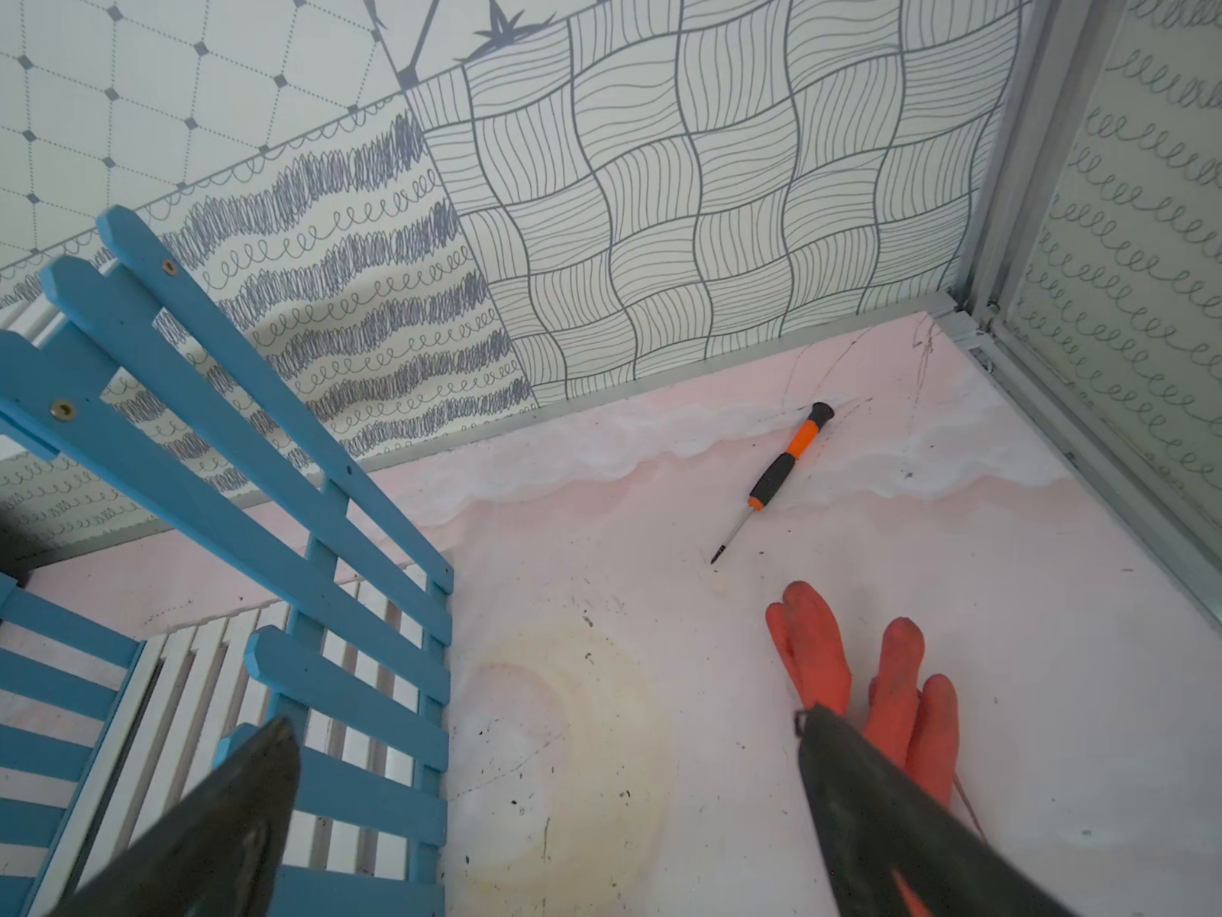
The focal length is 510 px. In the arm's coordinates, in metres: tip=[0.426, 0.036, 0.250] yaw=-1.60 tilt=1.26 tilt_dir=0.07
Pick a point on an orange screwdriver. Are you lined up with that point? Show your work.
Orange screwdriver: pixel (821, 412)
Where the gripper would land if lowered straight down: (688, 902)
Gap right in the image ~ 0.149 m
Gap up in the image ~ 0.252 m
Image right, in the arm's axes = (cos(yaw), sin(yaw)) = (cos(-1.60), sin(-1.60)) = (-0.029, -1.000)
Image up, in the arm's axes = (-sin(yaw), cos(yaw)) = (1.000, -0.029)
Move = gap right * image right + gap up * image up = 0.149 * (-0.029, -1.000) + 0.252 * (1.000, -0.029) = (0.248, -0.156) m
Goal = tip + move = (0.426, 0.036) + (0.248, -0.156) = (0.674, -0.120) m
Length of the move = sqrt(0.248**2 + (-0.156)**2) = 0.293 m
Lined up (within 0.02 m)? 0.293 >= 0.02, so no
